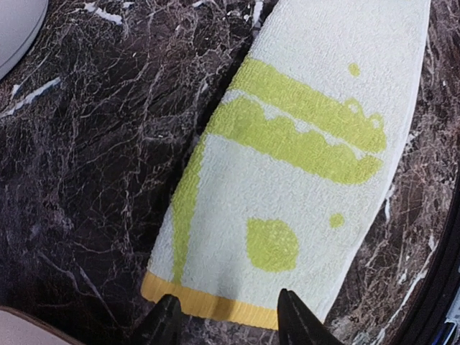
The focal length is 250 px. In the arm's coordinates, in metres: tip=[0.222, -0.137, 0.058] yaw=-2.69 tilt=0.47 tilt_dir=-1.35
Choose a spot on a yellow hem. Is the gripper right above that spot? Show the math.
Yellow hem: at (197, 303)
Going straight down, the gripper lands at: (222, 277)
Error right in the picture ≈ -0.014 m
Error up in the picture ≈ -0.014 m
Picture right, in the arm's axes = (cos(yaw), sin(yaw)) = (cos(-2.69), sin(-2.69)) = (-0.900, -0.436)
Picture up, in the arm's axes = (-sin(yaw), cos(yaw)) = (0.436, -0.900)
Move = error right · picture right + error up · picture up = -0.014 · (-0.900, -0.436) + (-0.014) · (0.436, -0.900) = (0.006, 0.019) m
Goal = tip + move = (0.222, -0.137) + (0.006, 0.019) = (0.228, -0.118) m
Distance to move = √(0.006² + 0.019²) = 0.01992 m
Lined up (within 0.02 m)? 0.01992 < 0.02, so yes
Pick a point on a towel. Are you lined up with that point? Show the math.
Towel: at (278, 198)
Going straight down, the gripper lands at: (222, 277)
Error right in the picture ≈ 0.032 m
Error up in the picture ≈ 0.042 m
Picture right, in the arm's axes = (cos(yaw), sin(yaw)) = (cos(-2.69), sin(-2.69)) = (-0.900, -0.436)
Picture up, in the arm's axes = (-sin(yaw), cos(yaw)) = (0.436, -0.900)
Move = error right · picture right + error up · picture up = 0.032 · (-0.900, -0.436) + 0.042 · (0.436, -0.900) = (-0.010, -0.052) m
Goal = tip + move = (0.222, -0.137) + (-0.010, -0.052) = (0.212, -0.189) m
Distance to move = √((-0.010)² + (-0.052)²) = 0.053 m
Lined up (within 0.02 m)? 0.053 ≥ 0.02, so no
